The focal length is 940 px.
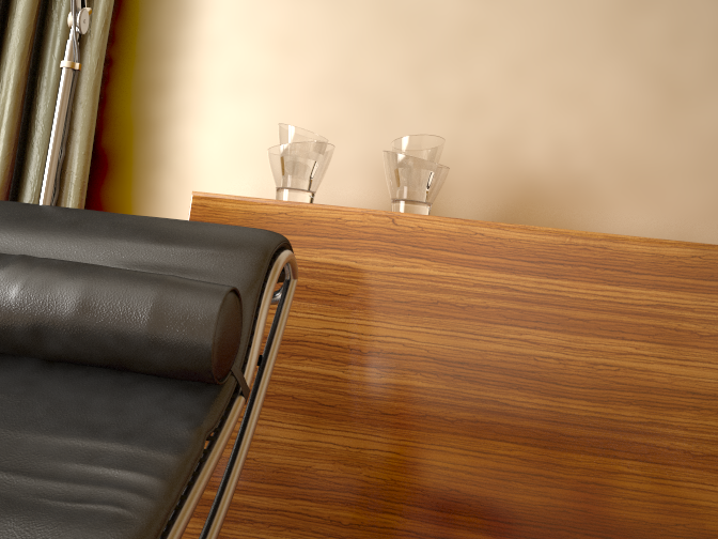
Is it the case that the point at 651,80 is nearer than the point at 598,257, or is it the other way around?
the point at 598,257

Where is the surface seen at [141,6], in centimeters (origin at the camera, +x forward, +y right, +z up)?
(254, -60, 72)

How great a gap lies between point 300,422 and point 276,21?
1.11 m

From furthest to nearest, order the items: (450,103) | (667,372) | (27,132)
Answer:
1. (450,103)
2. (27,132)
3. (667,372)

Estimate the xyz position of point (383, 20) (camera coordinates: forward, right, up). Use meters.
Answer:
(2.44, 0.06, 0.65)

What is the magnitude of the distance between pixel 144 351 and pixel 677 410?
1.10 metres

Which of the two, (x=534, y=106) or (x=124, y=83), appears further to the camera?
(x=124, y=83)

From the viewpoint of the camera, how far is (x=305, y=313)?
6.48 feet

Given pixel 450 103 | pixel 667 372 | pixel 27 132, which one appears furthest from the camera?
pixel 450 103

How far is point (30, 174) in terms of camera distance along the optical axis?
2.22 meters

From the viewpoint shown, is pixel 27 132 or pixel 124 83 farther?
pixel 124 83

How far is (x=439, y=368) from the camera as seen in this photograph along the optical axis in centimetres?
193

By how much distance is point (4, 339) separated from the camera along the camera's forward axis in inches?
49.8

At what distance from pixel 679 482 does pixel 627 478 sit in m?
0.09

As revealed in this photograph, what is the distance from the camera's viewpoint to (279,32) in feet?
8.13

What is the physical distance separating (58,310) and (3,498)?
0.25 metres

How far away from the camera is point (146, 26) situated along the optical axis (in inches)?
99.8

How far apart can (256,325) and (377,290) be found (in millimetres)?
600

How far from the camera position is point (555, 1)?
7.80 ft

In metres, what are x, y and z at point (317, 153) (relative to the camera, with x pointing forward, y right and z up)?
(2.11, -0.09, 0.26)

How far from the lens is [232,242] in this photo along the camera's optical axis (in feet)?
4.69

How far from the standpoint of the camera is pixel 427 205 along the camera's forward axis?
2094 millimetres

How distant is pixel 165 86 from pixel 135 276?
137 centimetres
